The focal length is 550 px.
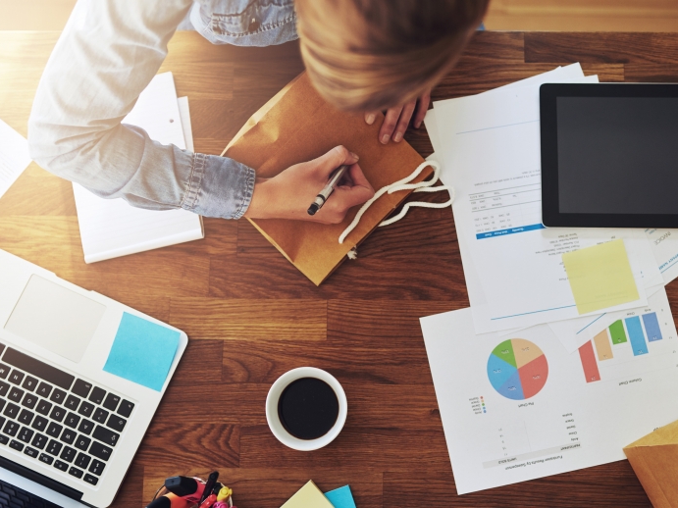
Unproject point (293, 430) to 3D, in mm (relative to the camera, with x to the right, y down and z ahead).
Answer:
(-63, 250, 787)

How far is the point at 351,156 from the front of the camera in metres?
0.83

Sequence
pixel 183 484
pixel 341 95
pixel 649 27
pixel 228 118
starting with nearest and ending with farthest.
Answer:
pixel 341 95, pixel 183 484, pixel 228 118, pixel 649 27

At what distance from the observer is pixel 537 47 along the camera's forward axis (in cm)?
86

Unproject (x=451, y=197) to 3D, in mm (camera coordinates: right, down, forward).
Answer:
(175, -87, 843)

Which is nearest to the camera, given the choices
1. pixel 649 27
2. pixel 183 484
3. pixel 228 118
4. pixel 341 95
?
pixel 341 95

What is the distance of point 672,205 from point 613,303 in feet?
0.57

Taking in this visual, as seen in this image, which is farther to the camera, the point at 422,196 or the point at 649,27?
the point at 649,27

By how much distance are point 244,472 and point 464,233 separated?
1.59ft

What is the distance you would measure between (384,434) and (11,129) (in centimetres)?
75

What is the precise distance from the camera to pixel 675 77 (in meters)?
0.85

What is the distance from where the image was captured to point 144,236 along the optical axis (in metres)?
0.87

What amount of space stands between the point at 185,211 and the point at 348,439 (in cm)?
43

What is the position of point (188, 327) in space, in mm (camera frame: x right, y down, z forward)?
(-228, 112, 860)

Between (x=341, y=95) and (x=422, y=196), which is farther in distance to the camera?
(x=422, y=196)

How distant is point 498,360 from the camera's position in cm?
81

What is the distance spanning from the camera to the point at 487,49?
0.87 meters

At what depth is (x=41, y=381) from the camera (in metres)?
0.83

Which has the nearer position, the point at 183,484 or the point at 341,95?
the point at 341,95

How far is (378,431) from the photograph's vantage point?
2.67 feet

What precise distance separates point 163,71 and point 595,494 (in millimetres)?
928

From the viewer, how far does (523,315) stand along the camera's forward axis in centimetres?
82

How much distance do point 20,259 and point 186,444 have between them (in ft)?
1.25
